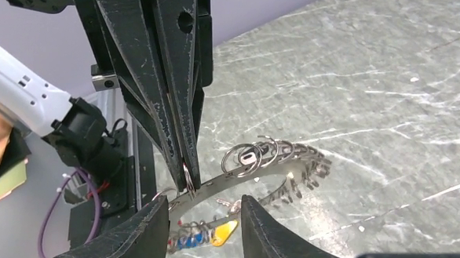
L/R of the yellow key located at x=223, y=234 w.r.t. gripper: right
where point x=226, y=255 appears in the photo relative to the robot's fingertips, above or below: below
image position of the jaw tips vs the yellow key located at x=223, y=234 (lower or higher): higher
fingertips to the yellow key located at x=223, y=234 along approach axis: 10.9 cm
